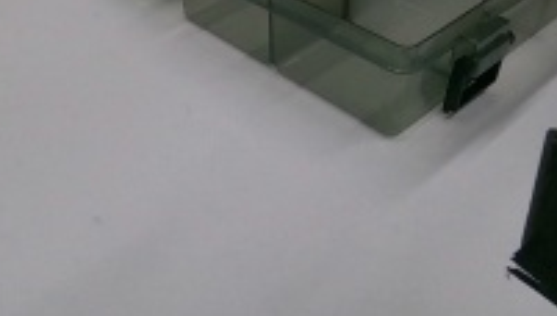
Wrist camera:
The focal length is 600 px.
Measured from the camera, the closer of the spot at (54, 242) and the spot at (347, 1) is the spot at (54, 242).
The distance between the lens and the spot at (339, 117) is 0.242 m.
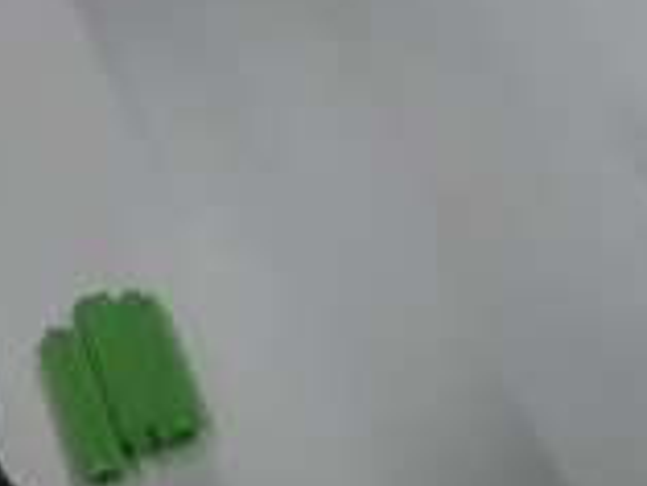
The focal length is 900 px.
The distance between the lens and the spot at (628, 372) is 0.138 m.
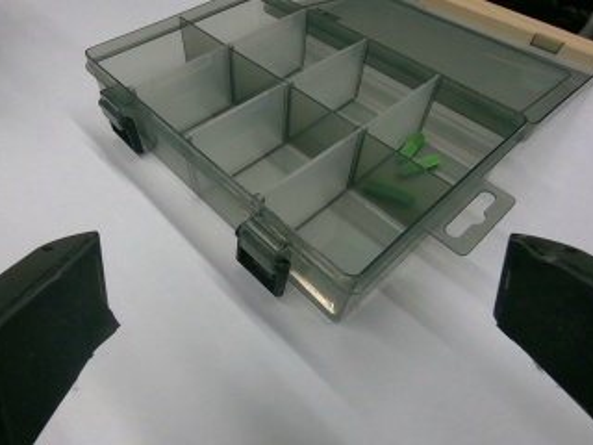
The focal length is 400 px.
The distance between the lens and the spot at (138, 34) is 0.230 m.
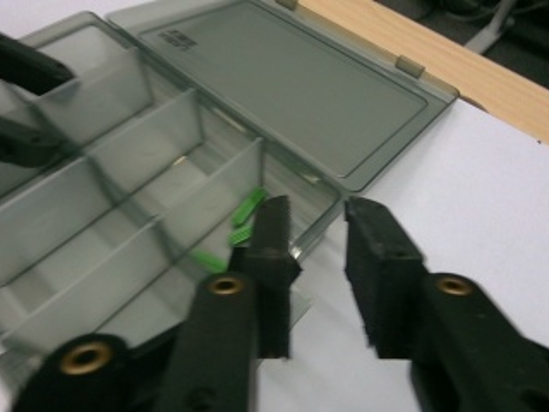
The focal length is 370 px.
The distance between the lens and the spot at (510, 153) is 0.231 m.
